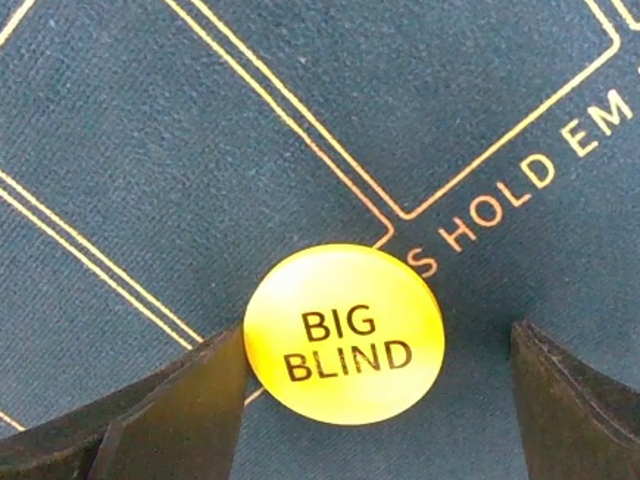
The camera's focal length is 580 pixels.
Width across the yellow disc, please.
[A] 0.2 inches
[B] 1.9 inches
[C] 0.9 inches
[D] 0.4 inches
B
